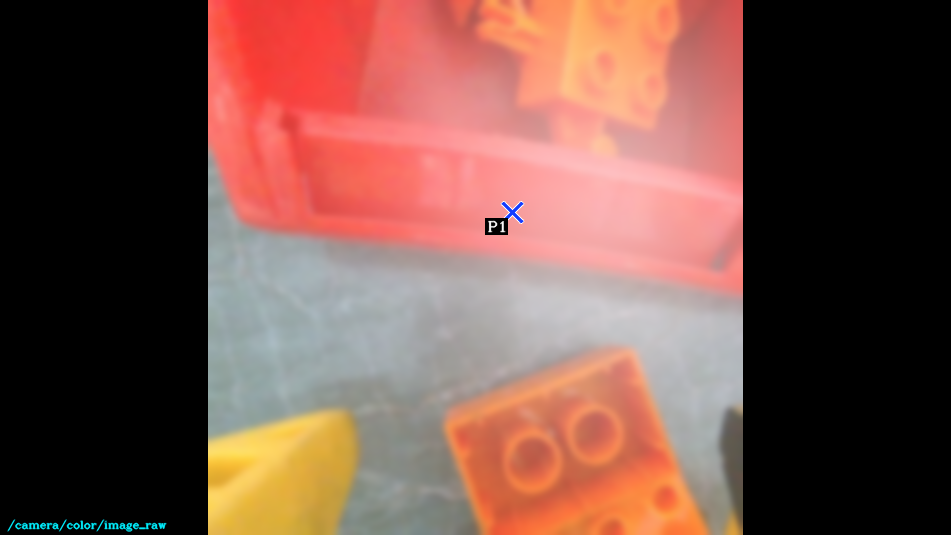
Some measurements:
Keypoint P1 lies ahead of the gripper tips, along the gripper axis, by 1.8 cm.
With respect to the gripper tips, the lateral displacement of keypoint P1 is 0.5 cm to the left.
